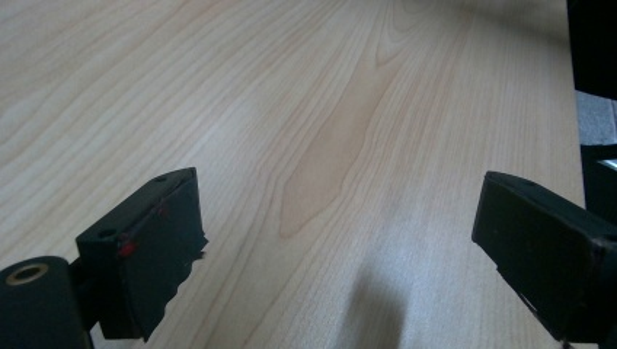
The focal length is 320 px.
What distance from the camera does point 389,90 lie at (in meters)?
0.183

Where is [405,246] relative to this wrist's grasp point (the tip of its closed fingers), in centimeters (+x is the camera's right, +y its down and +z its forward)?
(3.0, 2.2, 1.6)

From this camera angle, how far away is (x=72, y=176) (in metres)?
0.123

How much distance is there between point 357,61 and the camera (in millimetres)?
194

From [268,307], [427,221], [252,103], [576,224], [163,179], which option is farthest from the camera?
[252,103]

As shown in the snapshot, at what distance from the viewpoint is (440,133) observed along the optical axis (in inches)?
6.71

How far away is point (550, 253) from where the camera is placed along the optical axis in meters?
0.068

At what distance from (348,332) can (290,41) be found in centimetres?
16.3

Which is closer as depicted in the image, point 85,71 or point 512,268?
point 512,268

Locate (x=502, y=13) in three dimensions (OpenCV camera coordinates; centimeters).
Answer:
(16.3, -13.5, 26.3)

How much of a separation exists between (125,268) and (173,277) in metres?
0.018

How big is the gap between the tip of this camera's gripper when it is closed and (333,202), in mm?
23

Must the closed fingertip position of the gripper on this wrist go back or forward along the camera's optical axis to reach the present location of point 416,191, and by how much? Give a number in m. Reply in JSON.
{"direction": "forward", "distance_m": 0.033}

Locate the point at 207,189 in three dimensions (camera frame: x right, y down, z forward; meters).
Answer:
(-0.042, 0.006, 0.130)

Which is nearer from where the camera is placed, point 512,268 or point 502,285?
point 512,268

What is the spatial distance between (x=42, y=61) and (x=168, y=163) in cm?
8.9

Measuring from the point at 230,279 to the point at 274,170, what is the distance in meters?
0.050

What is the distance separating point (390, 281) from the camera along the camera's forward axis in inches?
4.74

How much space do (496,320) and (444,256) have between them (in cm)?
2.9

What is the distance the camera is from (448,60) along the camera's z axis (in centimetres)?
21.1

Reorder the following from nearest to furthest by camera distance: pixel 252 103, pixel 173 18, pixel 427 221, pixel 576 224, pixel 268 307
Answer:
pixel 576 224
pixel 268 307
pixel 427 221
pixel 252 103
pixel 173 18

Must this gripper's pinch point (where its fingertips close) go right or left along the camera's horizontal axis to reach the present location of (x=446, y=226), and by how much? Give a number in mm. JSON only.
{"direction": "right", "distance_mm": 51}

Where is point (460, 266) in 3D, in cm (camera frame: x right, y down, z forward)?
(6.2, 3.8, 12.8)

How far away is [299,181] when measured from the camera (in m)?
0.139

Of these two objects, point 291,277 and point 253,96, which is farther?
point 253,96

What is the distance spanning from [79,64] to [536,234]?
0.199 m

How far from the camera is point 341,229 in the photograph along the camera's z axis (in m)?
0.130
